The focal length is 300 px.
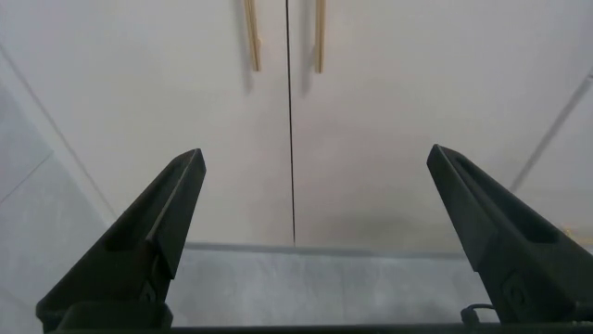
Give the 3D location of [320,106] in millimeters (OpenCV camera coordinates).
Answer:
(38, -96, 453)

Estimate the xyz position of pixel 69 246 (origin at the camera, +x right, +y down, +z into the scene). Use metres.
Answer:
(-0.458, 0.155, 0.610)

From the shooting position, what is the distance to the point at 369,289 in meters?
0.77

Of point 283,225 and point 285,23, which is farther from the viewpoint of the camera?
point 283,225

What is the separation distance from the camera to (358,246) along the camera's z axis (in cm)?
71.5

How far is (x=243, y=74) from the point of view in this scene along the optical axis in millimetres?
423

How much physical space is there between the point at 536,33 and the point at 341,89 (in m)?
0.24

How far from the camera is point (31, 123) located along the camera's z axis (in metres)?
0.51

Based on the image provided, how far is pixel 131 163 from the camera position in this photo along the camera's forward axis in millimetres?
559

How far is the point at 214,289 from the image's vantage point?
2.579 feet

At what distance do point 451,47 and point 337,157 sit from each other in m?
0.23

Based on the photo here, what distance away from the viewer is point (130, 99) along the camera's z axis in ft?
1.52

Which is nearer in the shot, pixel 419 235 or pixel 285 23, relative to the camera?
pixel 285 23

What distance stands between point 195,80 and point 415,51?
0.30m

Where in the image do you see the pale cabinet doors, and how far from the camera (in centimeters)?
[389,139], 48.9 centimeters

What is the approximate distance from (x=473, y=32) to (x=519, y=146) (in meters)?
0.23

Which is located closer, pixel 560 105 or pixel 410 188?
pixel 560 105

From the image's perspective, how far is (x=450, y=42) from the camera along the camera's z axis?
1.235 feet
